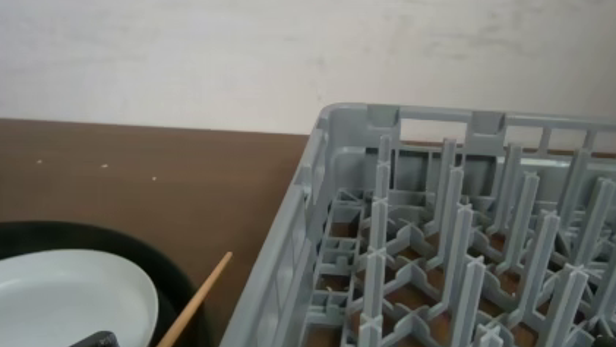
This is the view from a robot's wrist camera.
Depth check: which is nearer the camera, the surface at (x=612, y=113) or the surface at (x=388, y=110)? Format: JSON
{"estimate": "surface at (x=388, y=110)"}
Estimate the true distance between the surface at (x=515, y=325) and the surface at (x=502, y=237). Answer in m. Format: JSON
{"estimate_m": 0.114}
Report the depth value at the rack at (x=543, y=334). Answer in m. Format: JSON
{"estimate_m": 0.267}
